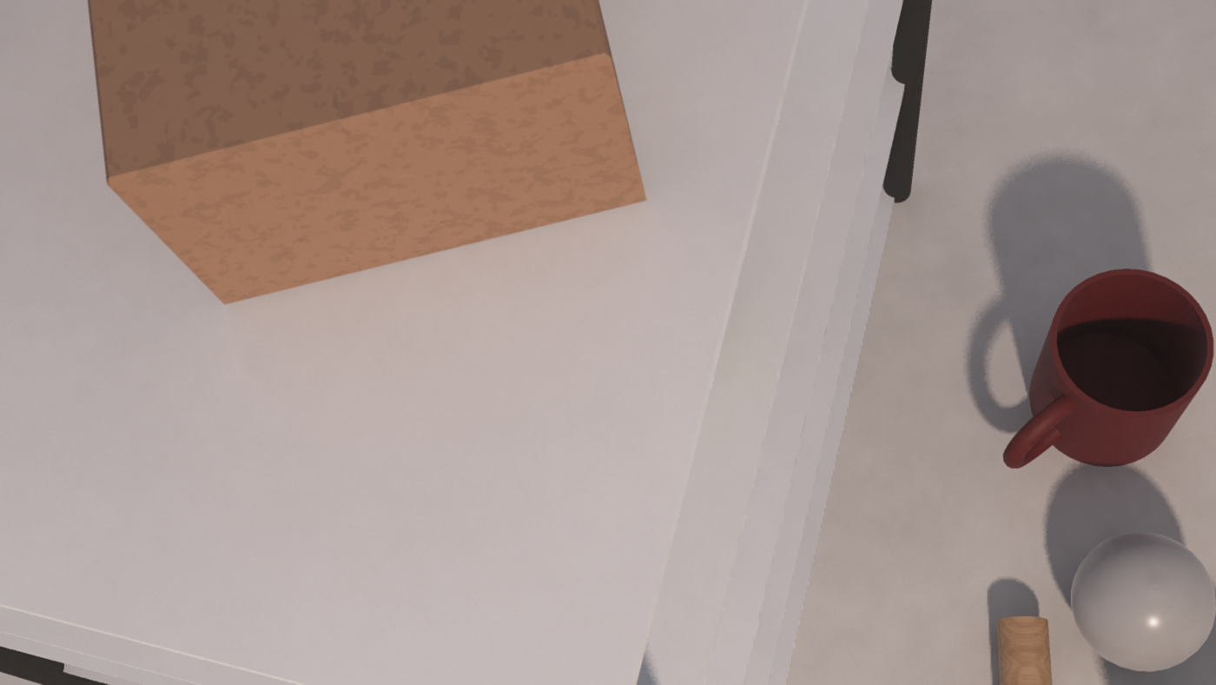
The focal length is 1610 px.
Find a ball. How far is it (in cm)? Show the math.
Position in the image: (1143, 601)
Endpoints: (1113, 662), (1174, 540)
Size in pixels = sqrt((1174 - 1113)^2 + (662 - 540)^2) = 136 px
Actual size ≈ 6.5 cm
Depth = focal length * actual size / size in pixels = 1610 * 6.5 / 136 = 76.9 cm
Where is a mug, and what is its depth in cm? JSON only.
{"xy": [1117, 365], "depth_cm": 85.2}
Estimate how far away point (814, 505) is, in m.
0.84
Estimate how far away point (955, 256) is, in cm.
88.9
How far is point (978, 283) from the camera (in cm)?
88.2
